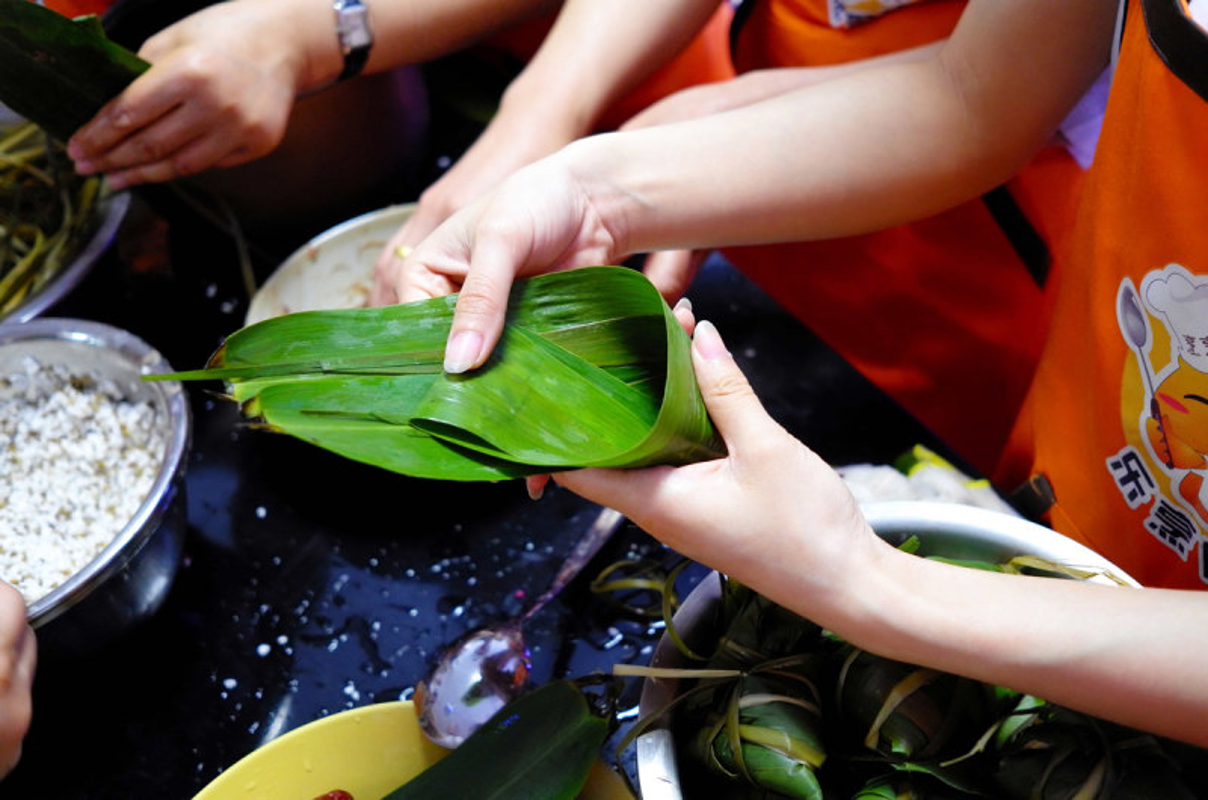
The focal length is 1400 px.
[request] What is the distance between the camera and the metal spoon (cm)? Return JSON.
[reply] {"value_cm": 76.8}
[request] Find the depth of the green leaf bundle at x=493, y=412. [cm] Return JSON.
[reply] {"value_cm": 65.6}
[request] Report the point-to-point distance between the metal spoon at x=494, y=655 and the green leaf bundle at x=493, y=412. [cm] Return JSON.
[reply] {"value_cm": 17.5}
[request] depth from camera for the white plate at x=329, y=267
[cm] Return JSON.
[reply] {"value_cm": 103.5}
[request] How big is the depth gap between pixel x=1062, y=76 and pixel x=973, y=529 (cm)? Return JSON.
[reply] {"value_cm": 11.4}
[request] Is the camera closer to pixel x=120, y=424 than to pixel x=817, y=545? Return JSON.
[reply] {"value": false}
